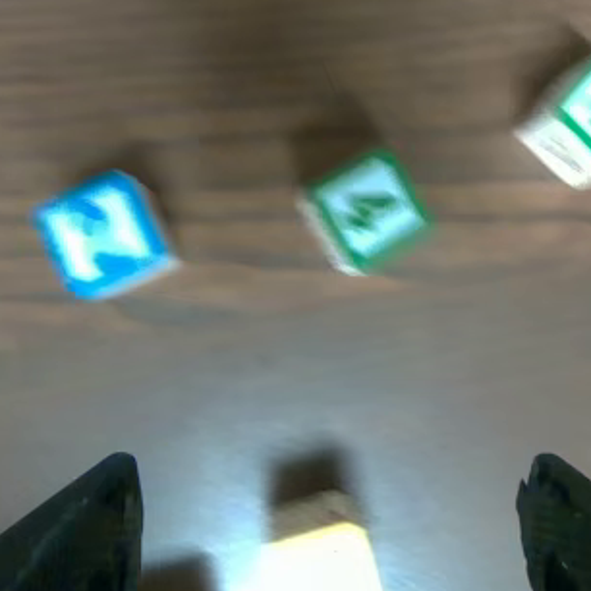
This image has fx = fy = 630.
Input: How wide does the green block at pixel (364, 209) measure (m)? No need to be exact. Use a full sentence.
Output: For the green block at pixel (364, 209), the width is 0.03 metres.
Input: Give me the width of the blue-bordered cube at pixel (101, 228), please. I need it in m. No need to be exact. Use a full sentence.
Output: A grasp on the blue-bordered cube at pixel (101, 228) requires a jaw opening of about 0.03 metres.
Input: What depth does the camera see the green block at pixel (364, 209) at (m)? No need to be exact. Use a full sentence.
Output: The distance from the camera to the green block at pixel (364, 209) comes out to 0.20 metres.
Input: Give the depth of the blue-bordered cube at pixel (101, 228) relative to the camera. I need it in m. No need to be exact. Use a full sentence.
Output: From the viewpoint of this photo, the blue-bordered cube at pixel (101, 228) is 0.19 metres away.
